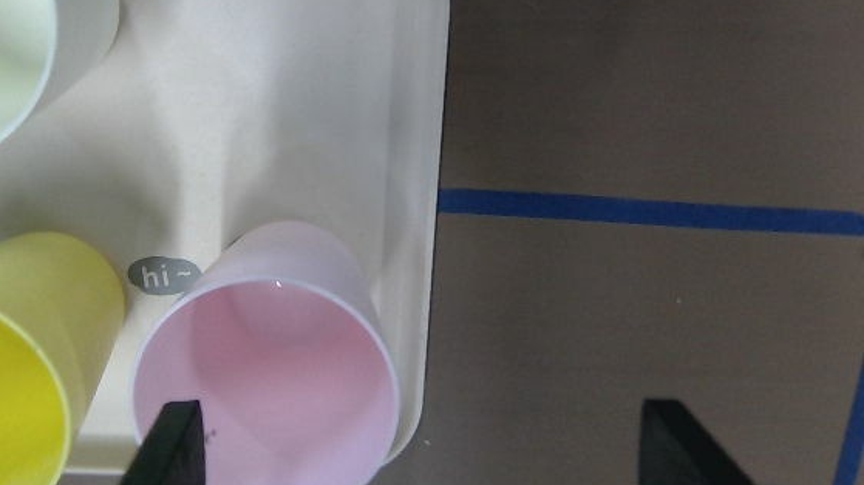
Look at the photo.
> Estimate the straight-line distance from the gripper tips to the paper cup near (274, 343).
0.139 meters from the fingertips.
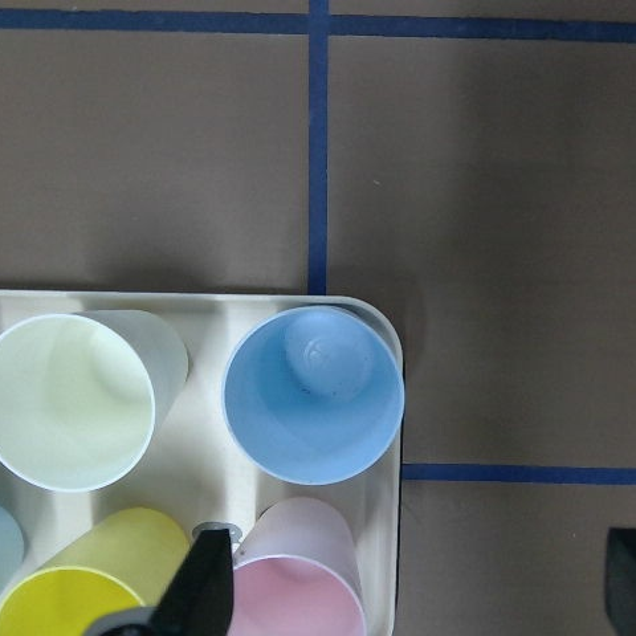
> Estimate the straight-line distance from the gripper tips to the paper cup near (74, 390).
0.227 meters from the fingertips.
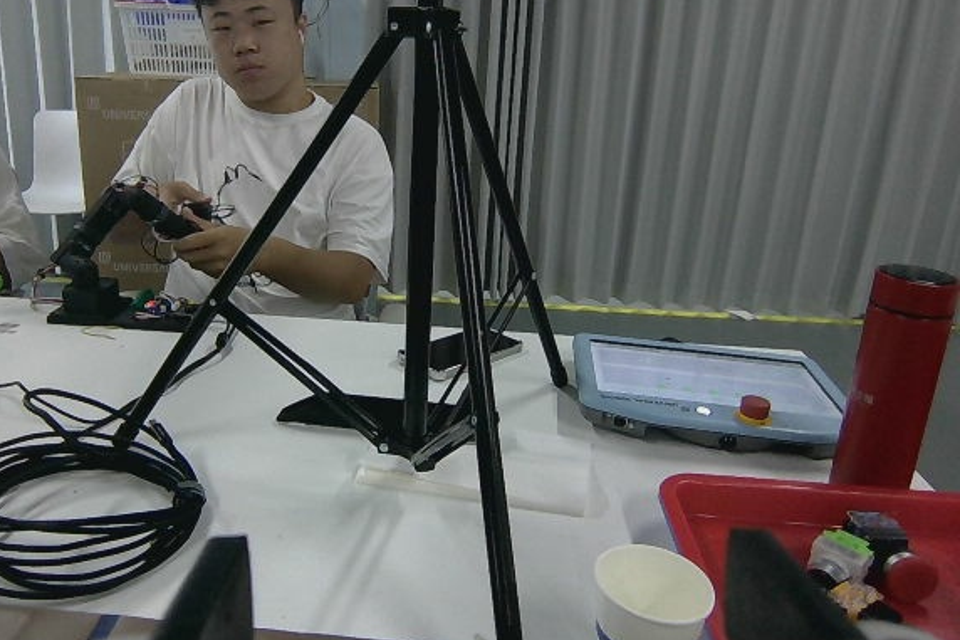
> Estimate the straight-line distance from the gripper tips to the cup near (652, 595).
0.366 meters from the fingertips.
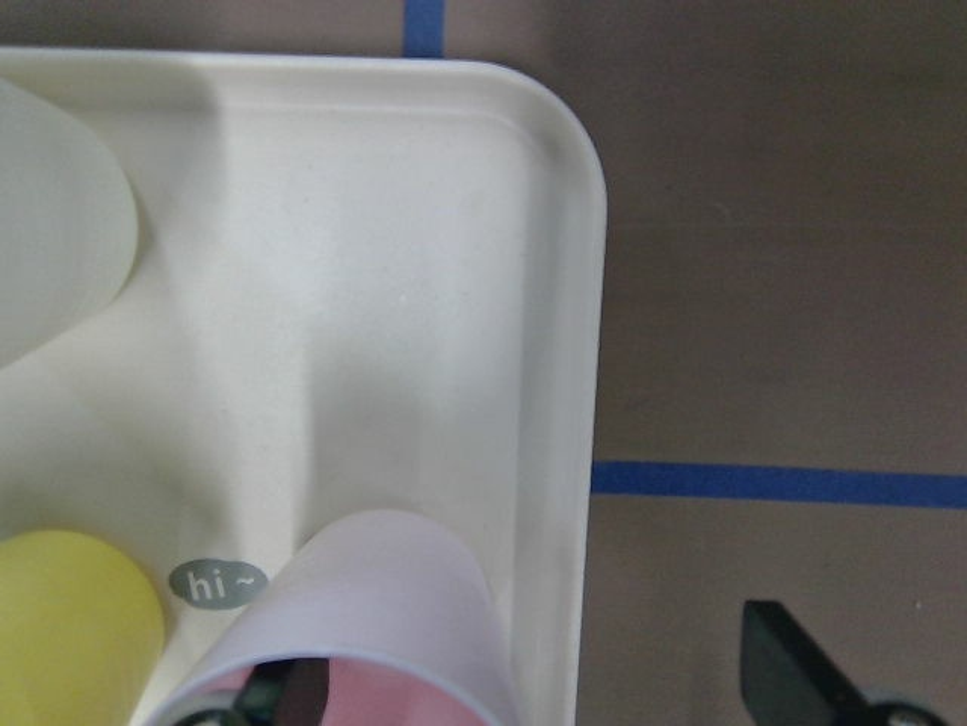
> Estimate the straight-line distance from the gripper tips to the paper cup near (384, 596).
0.039 meters from the fingertips.
